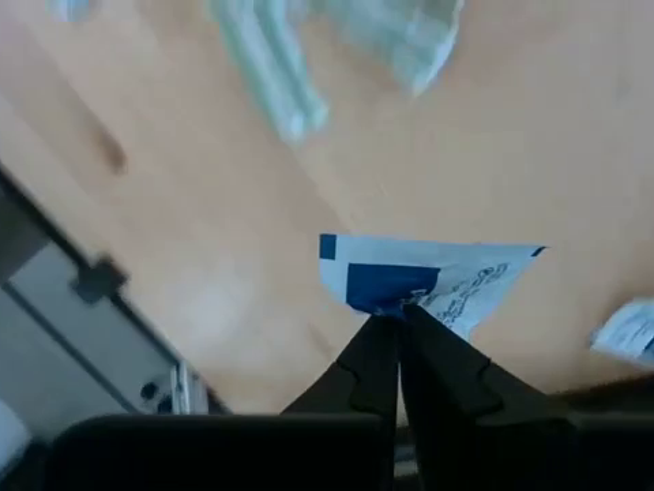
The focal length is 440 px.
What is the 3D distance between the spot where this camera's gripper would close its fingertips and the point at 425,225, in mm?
131

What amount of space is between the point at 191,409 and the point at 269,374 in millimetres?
72

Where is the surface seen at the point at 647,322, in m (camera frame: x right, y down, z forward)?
(0.166, 0.040, 0.218)

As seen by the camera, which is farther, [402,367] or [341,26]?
[341,26]

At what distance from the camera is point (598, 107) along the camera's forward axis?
178 mm

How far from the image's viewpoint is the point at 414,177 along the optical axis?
0.716ft

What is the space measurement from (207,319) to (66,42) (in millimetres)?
186

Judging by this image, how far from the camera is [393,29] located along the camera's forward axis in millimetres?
183

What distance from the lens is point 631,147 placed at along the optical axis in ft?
0.598

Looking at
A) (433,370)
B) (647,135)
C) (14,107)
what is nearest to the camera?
(433,370)

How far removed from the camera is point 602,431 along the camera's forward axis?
3.3cm

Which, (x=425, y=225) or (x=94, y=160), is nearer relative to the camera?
(x=425, y=225)

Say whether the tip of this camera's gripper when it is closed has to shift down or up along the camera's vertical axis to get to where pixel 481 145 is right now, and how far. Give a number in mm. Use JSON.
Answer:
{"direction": "up", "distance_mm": 66}

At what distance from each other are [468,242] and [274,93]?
12.3cm

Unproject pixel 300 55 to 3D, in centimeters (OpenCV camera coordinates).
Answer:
(-1.2, -8.7, 20.3)

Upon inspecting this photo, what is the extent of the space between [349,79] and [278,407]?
255 millimetres

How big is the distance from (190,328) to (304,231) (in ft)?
0.441

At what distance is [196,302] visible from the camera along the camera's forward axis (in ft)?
1.025

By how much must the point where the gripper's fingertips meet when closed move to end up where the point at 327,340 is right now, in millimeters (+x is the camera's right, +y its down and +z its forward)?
(-16, 44, 186)

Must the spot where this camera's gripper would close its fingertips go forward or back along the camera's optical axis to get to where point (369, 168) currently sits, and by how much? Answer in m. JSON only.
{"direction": "forward", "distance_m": 0.114}

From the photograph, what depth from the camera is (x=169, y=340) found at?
0.345 m

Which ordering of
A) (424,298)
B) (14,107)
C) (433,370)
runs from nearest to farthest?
(433,370) < (424,298) < (14,107)

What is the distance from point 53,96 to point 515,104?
9.70 inches

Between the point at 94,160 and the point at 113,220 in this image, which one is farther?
the point at 113,220

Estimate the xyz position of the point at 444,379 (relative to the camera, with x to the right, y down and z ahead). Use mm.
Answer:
(18, 21, 67)

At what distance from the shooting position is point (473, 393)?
6.2 centimetres

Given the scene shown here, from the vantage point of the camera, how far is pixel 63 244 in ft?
1.058
